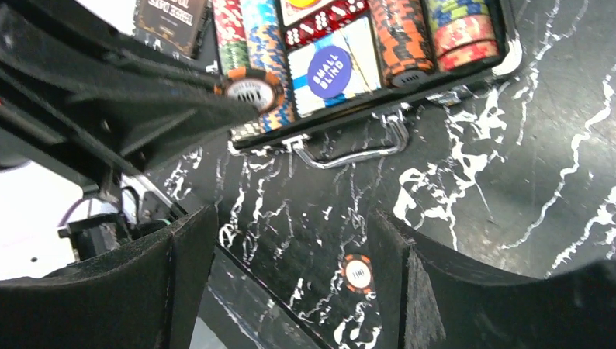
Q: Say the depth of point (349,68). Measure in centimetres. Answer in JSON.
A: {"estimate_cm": 29.1}
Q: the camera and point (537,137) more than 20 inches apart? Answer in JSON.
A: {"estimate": false}
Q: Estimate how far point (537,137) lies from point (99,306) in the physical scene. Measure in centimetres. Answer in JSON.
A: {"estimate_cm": 28.1}
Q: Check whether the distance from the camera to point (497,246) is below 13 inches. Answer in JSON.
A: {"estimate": true}
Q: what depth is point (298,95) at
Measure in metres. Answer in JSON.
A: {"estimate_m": 0.339}
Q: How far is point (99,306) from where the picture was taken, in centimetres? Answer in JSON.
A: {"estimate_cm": 6.5}
